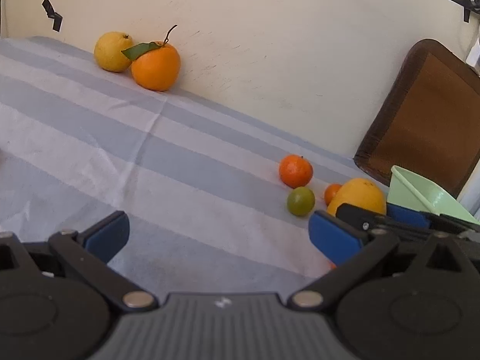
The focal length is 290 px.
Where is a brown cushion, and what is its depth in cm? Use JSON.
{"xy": [431, 110], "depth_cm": 48.5}
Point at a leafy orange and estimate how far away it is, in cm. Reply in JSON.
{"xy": [156, 67], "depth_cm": 41.9}
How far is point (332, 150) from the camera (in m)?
0.563
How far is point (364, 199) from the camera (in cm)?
22.9
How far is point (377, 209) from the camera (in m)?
0.225
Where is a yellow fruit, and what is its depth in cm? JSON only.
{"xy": [112, 51], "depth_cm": 41.6}
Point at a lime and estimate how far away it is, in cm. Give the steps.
Pixel: (300, 201)
Edges: (300, 187), (300, 217)
Apparent size = 217 - 187 = 30 px
True size ≈ 2.9 cm
Depth = focal length · true size / apparent size = 290 · 2.9 / 30 = 28.0 cm
